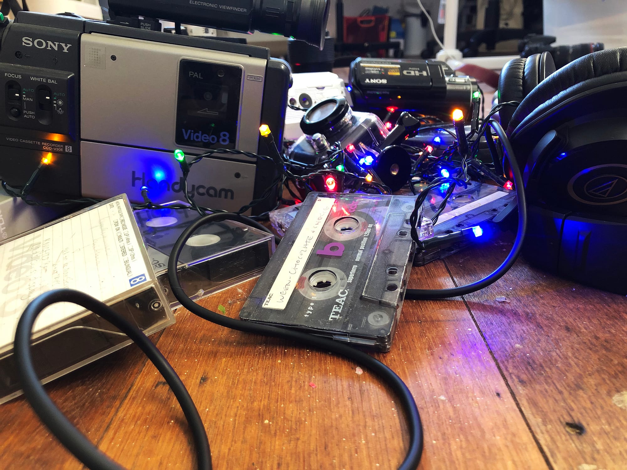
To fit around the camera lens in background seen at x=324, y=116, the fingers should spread 3.6 cm.
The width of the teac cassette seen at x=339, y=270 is 9.4 cm.
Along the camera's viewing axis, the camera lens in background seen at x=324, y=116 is 39.2 cm out.
